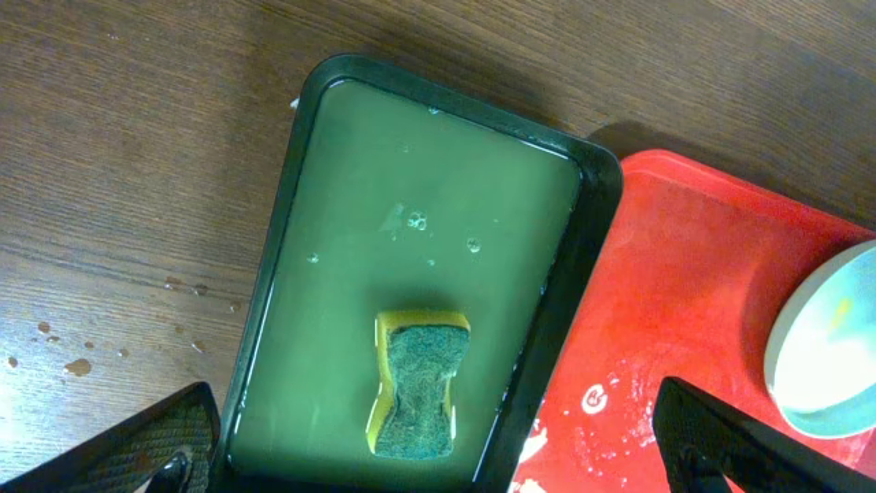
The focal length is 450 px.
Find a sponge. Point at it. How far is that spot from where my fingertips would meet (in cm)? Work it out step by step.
Where the fingertips would meet: at (434, 404), depth ~ 9.5 cm
Sponge: at (420, 336), depth ~ 26.6 cm
Forward = object depth - fingertip depth = 26.6 - 9.5 = 17.1 cm
Right of the fingertips ~ -1.0 cm
Down from the fingertips ~ 1.9 cm
Total distance = sqrt(forward**2 + right**2 + down**2) = sqrt(17.1**2 + (-1.0)**2 + 1.9**2) = 17.2 cm
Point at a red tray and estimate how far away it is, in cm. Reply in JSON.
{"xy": [716, 245], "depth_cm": 33.9}
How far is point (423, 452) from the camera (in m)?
0.283
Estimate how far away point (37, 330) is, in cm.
24.5
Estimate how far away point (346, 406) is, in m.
0.291
